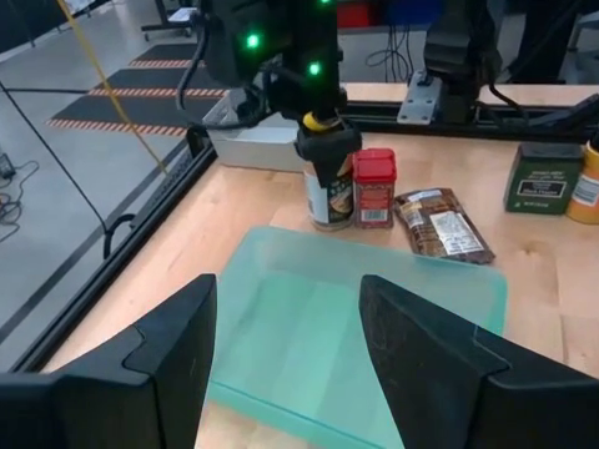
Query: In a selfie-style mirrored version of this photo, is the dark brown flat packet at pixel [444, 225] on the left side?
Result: Yes
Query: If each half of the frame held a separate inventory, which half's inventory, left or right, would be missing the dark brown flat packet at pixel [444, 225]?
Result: Left
